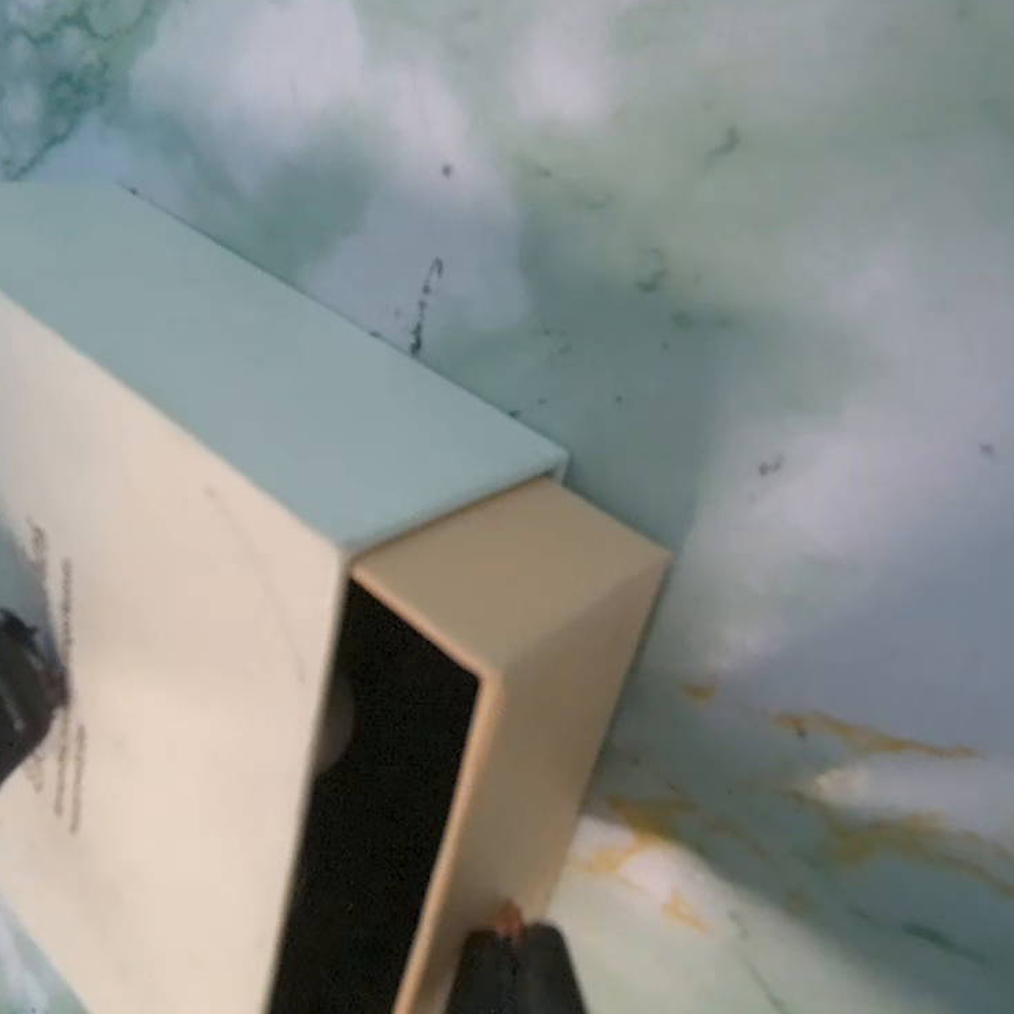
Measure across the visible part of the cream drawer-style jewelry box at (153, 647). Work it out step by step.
Real size ≈ 9.9 cm
Endpoints: (6, 899), (345, 321)
Apparent size = √((345 − 6)² + (899 − 321)²) = 670 px
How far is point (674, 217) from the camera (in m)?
0.092
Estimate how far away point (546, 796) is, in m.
0.099
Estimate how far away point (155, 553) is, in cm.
9.8
